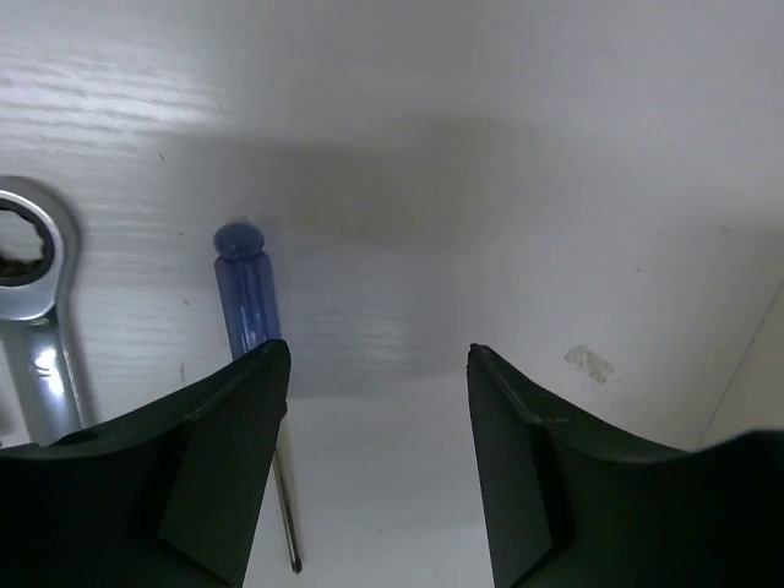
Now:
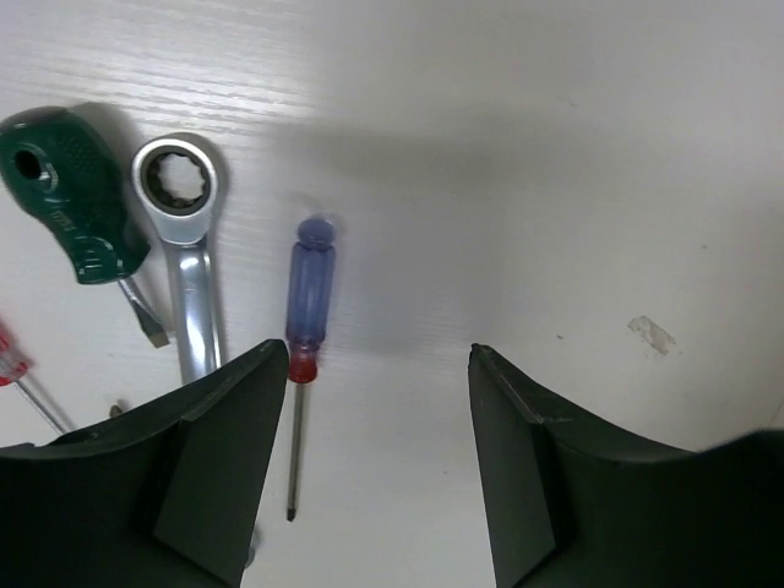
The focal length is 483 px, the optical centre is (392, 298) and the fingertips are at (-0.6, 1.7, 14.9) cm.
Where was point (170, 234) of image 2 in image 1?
[6, 310]
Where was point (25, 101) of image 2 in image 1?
out of view
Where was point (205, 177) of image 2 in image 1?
[43, 235]
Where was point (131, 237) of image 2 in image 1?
out of view
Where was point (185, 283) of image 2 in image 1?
[36, 369]
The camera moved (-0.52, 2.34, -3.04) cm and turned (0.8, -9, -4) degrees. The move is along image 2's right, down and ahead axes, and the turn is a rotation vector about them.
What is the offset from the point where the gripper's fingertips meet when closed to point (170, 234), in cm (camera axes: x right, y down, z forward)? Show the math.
In image 1: (6, 310)
Lens distortion: small
Without the rotation = (6, 310) rotated by (-0.8, 9, 4) degrees = (117, 293)
Parallax in y = 293 − 234 = 59 px
Pixels from centre = 293 − 298 = -5 px
Depth = (focal length × move down − pixels from centre × move ahead) / parallax = (483 × 2.34 − (-5) × (-3.04)) / 59 = (1130.22 − 15.2) / 59 = 1115.02 / 59 = 18.9 cm
Right of the camera = (x − centre x) × depth / focal length = (170 − 392) × 18.9 / 483 = -8.7 cm
Down from the camera = (y − centre y) × depth / focal length = (234 − 298) × 18.9 / 483 = -2.5 cm
Offset = (right, down, depth) − fingertips = (-8.7, -2.5, 18.9) − (-0.6, 1.7, 14.9) = (-8.1, -4.2, 4.0) cm
Would the fingertips close on that exact spot? no
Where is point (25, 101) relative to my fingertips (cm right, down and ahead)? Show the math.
In image 1: out of view, so can't triangulate
Estimated depth ≈ 17.0 cm
Right of the camera ≈ -13.1 cm
Down from the camera ≈ -7.1 cm
Offset = (right, down, depth) − fingertips = (-13.1, -7.1, 17.0) − (-0.6, 1.7, 14.9) = (-12.5, -8.8, 2.1) cm
Would the fingertips close on that exact spot? no
